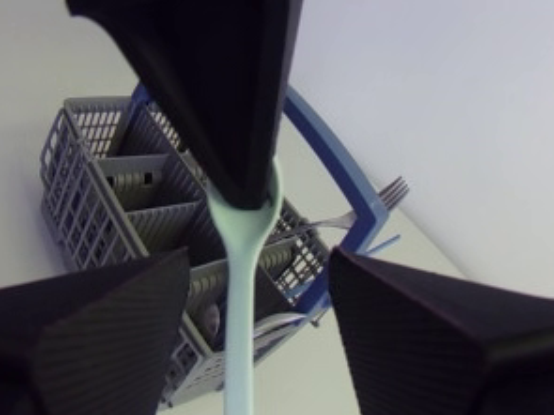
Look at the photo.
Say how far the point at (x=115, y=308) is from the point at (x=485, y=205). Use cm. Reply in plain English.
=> The vector from the point at (x=115, y=308) to the point at (x=485, y=205) has a length of 71.9 cm.
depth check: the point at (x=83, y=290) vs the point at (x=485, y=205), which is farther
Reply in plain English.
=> Of the point at (x=83, y=290) and the point at (x=485, y=205), the camera is farther from the point at (x=485, y=205).
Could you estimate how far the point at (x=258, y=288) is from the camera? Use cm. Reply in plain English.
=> From the lens, the point at (x=258, y=288) is about 28.1 cm away.
